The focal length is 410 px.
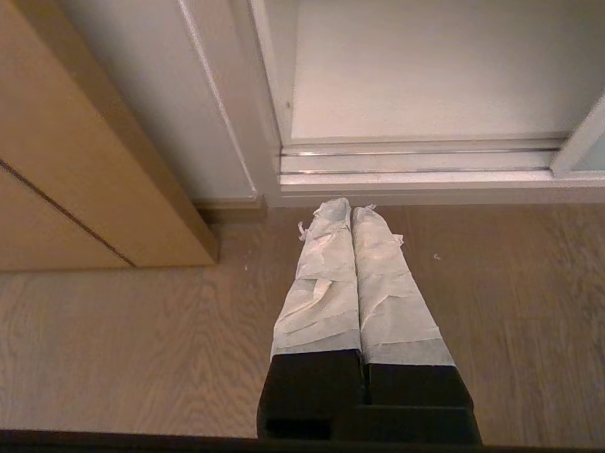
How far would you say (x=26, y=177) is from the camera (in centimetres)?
49.6

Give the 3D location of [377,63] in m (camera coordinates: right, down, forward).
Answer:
(0.164, -0.355, 0.894)

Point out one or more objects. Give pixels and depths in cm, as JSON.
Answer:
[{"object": "brown wood-grain plank floor", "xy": [94, 352], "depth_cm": 73.9}, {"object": "silver metal sliding track", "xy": [421, 155], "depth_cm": 78.6}]

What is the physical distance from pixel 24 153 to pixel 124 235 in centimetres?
21.9

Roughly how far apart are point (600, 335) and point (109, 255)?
0.86m

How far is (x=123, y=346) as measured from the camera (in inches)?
29.10

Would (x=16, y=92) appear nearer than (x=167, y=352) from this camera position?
Yes

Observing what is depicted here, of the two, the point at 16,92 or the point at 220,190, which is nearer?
the point at 16,92

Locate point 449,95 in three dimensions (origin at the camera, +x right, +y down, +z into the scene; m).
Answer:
(0.301, -0.269, 0.837)

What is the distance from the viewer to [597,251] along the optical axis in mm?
744

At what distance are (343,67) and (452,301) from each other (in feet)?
1.77

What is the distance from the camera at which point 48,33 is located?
327 mm

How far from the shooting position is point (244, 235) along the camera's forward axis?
818 mm

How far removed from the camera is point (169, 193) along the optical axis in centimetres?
56.2

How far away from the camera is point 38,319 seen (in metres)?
0.78

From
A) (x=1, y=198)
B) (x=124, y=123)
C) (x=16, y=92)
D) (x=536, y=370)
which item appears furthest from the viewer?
(x=536, y=370)

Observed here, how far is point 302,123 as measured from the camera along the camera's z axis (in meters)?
0.84

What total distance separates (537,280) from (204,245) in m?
0.60
